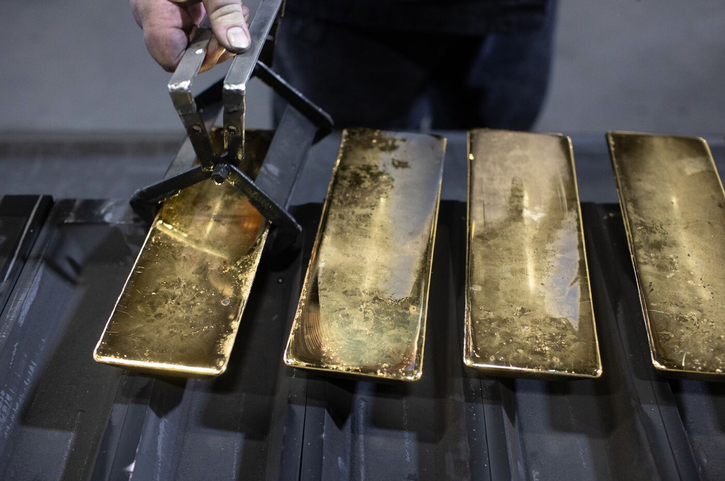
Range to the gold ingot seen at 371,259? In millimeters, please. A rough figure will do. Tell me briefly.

Maybe 691 mm.

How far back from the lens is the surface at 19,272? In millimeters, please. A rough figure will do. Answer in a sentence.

It's about 731 mm away.

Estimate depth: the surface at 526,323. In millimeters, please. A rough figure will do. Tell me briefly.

About 655 mm.

